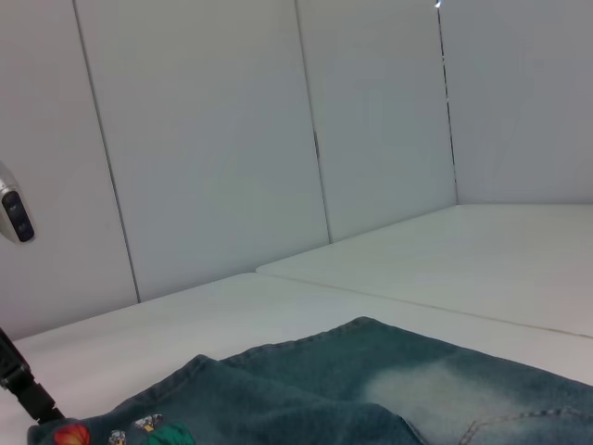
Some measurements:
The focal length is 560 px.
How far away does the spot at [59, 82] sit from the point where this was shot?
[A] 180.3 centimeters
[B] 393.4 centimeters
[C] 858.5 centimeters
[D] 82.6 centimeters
D
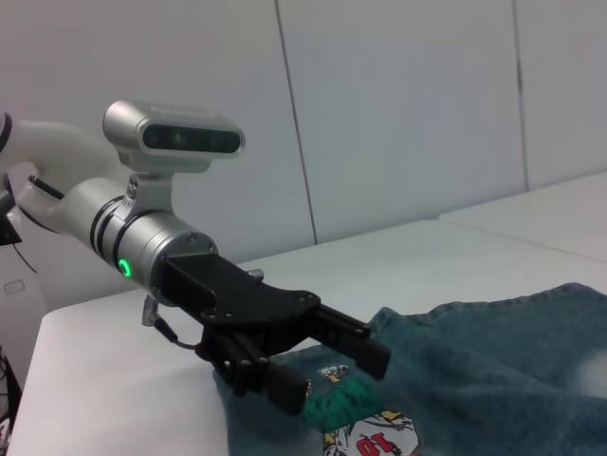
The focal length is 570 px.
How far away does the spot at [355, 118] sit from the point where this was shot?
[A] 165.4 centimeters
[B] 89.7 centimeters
B
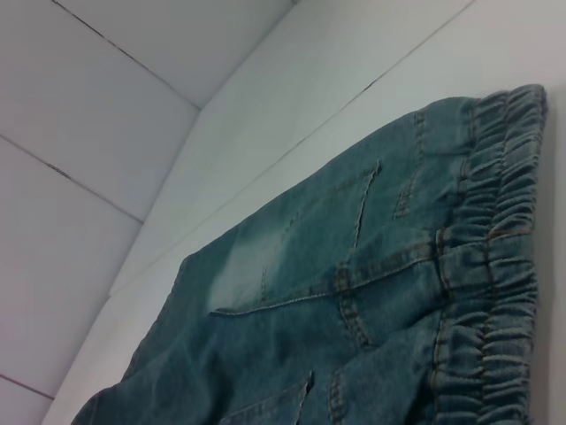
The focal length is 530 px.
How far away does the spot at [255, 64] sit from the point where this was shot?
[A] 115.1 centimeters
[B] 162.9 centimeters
A
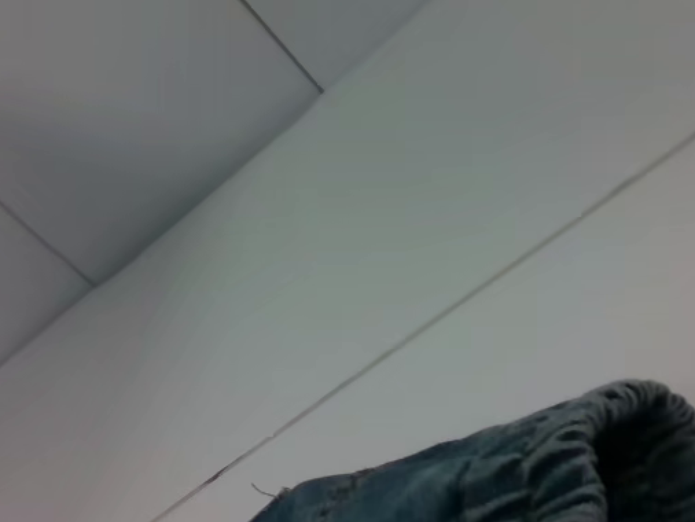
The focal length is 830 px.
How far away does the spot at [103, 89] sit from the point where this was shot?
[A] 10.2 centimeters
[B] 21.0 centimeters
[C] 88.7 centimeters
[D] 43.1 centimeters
C
